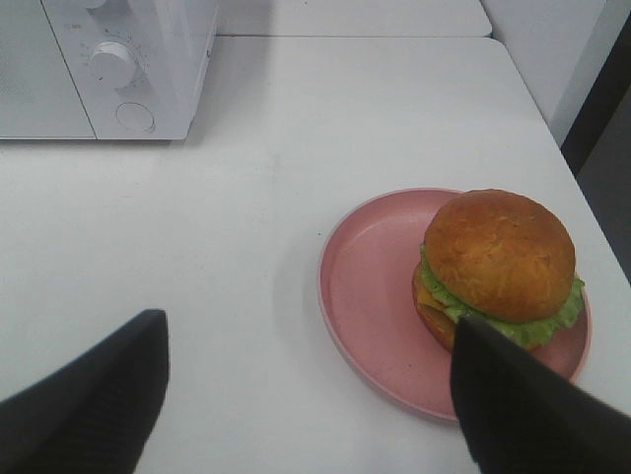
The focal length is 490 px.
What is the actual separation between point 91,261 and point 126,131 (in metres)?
0.141

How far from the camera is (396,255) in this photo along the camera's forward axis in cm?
43.0

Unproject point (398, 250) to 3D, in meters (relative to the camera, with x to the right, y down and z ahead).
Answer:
(0.073, 0.027, 0.433)

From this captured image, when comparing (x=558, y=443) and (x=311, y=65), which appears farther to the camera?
(x=311, y=65)

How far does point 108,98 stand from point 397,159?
29.1 centimetres

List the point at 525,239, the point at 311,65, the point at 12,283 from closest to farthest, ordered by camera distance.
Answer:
the point at 525,239 < the point at 12,283 < the point at 311,65

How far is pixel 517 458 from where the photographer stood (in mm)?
94

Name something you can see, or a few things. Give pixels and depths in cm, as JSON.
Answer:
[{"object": "pink plate", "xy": [371, 295], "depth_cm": 40.3}, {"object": "microwave", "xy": [59, 70], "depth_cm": 44.5}, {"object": "burger", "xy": [498, 262], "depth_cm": 32.3}]

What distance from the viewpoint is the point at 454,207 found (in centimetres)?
35.9

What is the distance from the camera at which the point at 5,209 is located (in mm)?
467

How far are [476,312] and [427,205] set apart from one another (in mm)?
141

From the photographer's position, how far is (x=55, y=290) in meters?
0.408

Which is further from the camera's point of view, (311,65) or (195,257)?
(311,65)

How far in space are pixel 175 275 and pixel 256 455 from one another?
0.165 metres

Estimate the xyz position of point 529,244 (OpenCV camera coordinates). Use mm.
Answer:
(139, 16, 323)

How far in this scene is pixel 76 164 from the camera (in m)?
0.509

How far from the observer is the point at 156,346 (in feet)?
0.339

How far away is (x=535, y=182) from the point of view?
1.651 ft
